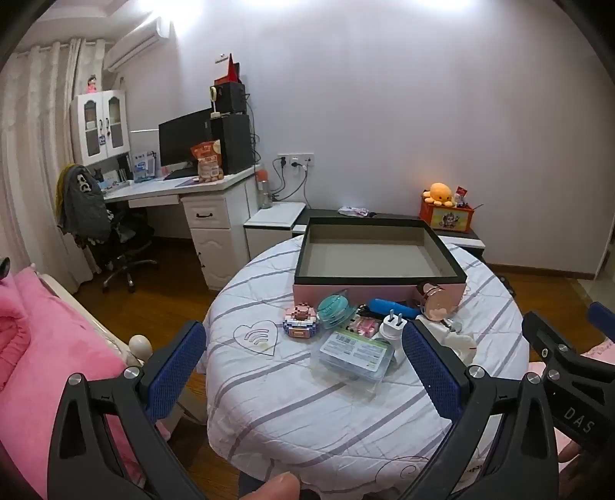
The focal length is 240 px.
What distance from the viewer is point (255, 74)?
4.060 ft

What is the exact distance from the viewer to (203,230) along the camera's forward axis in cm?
128.6

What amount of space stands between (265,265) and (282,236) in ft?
2.99

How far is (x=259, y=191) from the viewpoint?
1525 mm

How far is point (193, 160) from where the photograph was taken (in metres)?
1.48

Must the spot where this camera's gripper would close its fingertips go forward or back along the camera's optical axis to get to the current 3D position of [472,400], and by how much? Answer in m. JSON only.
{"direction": "back", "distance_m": 0.083}

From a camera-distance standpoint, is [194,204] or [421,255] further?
[194,204]

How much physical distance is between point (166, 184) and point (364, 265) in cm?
148.9

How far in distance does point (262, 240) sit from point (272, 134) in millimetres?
722

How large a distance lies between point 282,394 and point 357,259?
31.4 cm

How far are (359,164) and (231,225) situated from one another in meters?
0.88

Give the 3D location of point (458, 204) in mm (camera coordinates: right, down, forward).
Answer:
(992, -307, 1242)

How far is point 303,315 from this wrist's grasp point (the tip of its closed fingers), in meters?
0.20

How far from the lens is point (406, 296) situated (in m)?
0.33

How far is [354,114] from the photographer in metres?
1.27

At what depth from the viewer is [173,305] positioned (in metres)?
1.39

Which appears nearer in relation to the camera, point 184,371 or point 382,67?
point 184,371

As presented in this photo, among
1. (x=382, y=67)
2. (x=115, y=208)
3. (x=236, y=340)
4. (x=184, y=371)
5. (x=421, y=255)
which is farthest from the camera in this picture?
(x=115, y=208)

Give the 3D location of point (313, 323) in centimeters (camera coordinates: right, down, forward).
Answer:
(1.6, 9.5, 31.0)

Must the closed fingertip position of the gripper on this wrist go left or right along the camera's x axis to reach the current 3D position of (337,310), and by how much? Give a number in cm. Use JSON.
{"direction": "right", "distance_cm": 4.5}

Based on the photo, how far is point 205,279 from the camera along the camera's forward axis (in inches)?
59.15

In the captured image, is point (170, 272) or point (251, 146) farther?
point (170, 272)

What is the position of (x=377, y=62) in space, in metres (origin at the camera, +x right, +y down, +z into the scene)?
(0.467, -1.172, 1.052)

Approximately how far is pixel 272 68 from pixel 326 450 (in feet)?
5.76

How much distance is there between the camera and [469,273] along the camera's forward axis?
0.40m

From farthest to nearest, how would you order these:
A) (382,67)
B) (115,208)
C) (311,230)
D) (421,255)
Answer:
(115,208)
(382,67)
(311,230)
(421,255)

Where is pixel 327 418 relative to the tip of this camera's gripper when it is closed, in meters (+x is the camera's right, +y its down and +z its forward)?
(0.027, 0.140, 0.075)
